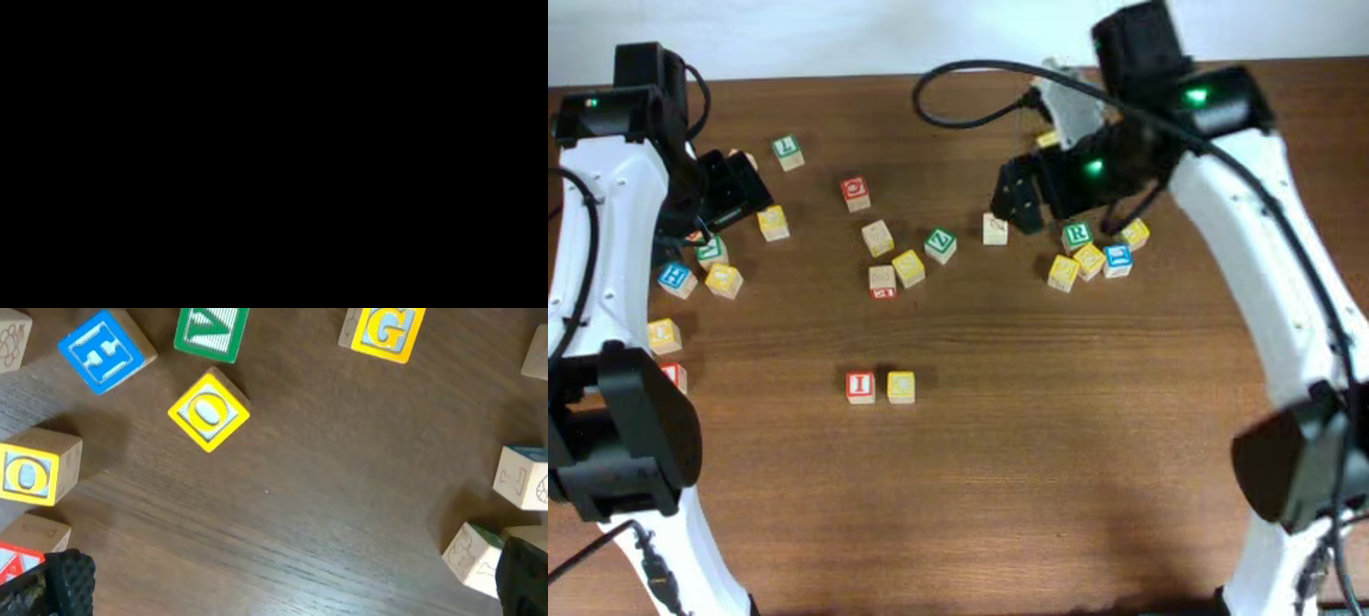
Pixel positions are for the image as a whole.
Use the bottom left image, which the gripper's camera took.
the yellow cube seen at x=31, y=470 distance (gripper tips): 16.3 cm.
